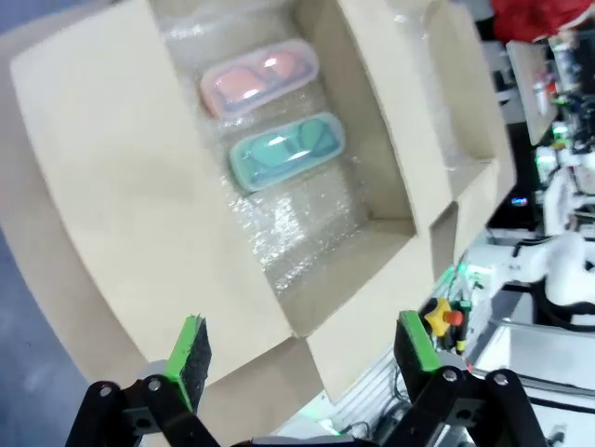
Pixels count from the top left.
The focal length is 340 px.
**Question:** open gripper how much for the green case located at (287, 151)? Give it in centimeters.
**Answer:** 6.1

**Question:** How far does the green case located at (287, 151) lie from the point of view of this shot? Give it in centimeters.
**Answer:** 38.7

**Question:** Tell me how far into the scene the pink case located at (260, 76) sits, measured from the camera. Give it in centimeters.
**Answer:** 38.3

